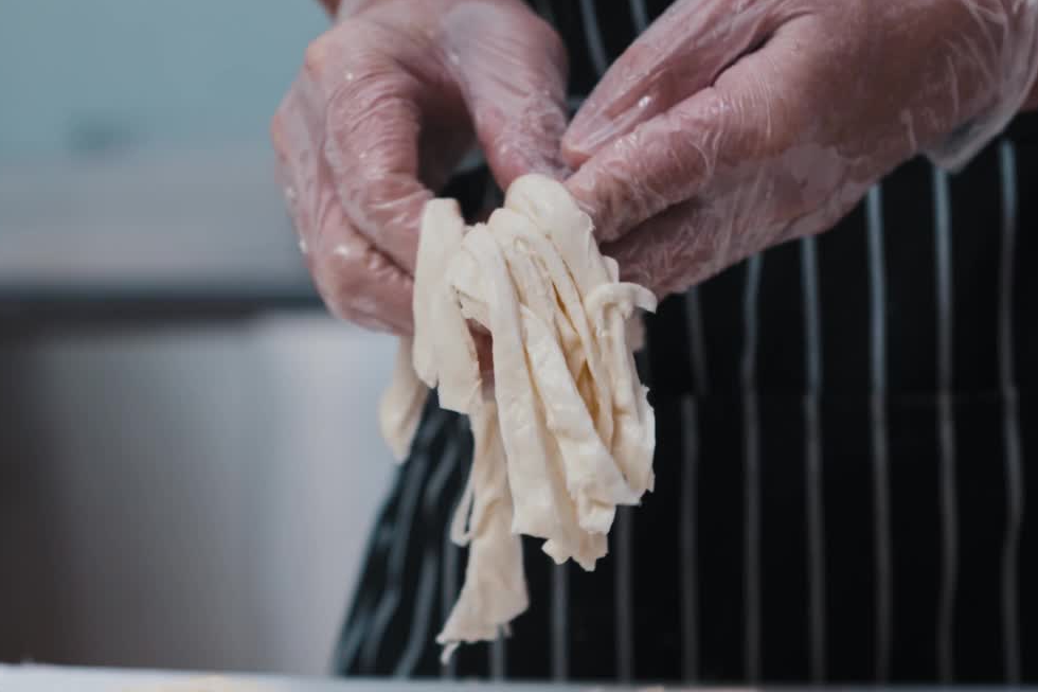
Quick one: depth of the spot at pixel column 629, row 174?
726 mm.
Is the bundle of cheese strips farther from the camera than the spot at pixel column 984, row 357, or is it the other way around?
The spot at pixel column 984, row 357.
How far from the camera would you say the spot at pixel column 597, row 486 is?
701 mm.
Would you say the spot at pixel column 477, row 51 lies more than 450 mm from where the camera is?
Yep.
